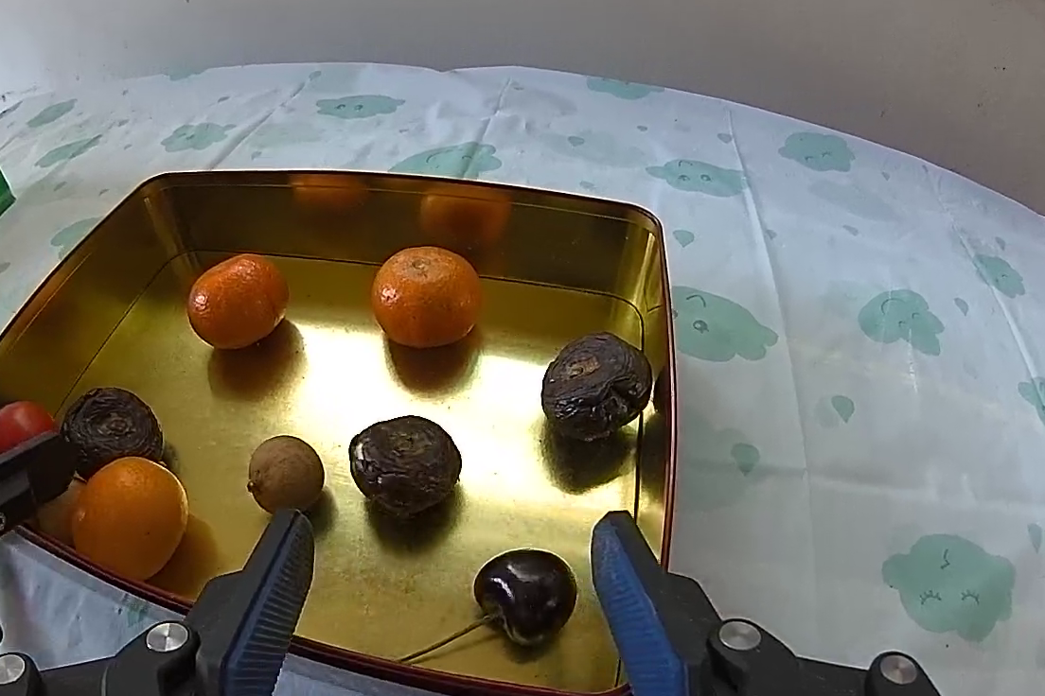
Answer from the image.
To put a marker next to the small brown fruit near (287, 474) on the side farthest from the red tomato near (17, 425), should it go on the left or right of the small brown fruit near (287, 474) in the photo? right
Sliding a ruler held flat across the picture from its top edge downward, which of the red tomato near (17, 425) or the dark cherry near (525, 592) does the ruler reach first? the red tomato
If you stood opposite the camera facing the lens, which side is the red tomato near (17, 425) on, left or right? right
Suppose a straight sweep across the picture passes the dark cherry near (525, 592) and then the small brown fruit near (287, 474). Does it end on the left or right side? left
